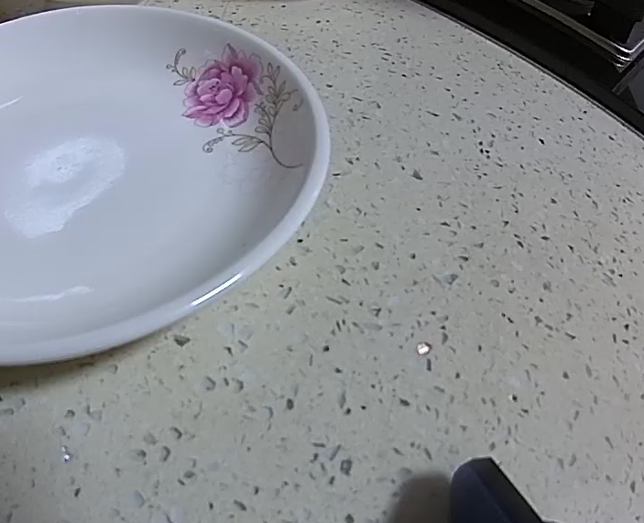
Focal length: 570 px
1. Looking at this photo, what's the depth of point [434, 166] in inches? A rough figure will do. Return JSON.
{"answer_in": 7}
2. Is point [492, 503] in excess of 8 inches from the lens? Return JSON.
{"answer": false}
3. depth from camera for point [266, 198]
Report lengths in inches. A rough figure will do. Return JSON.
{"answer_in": 6}
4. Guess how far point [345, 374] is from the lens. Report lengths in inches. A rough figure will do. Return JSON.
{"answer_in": 5}
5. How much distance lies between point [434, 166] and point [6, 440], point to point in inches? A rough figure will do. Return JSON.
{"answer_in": 6}
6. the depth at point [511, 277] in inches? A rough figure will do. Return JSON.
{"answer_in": 6}
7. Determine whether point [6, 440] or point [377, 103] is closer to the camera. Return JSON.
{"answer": "point [6, 440]"}
